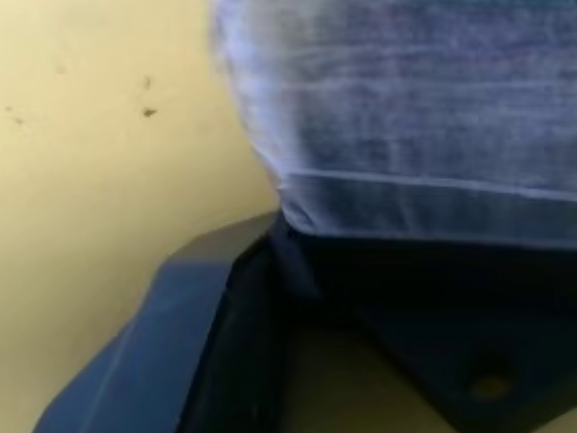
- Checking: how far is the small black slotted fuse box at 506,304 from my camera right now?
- 77 mm
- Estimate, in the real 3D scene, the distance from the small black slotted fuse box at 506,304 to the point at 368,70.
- 29 mm
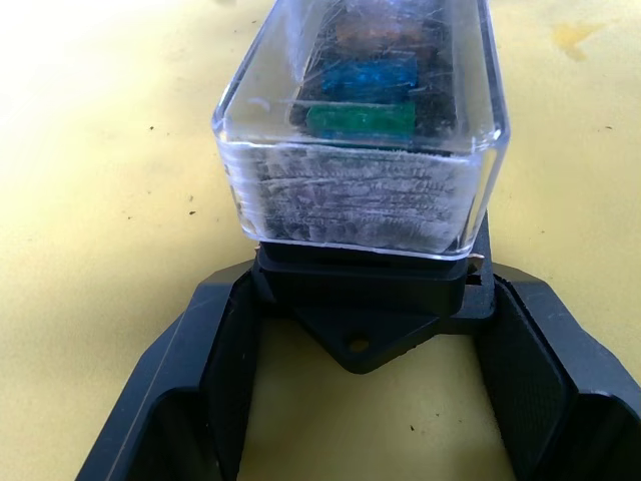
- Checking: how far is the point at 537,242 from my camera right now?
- 106 mm
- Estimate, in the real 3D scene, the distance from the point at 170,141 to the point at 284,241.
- 90 mm
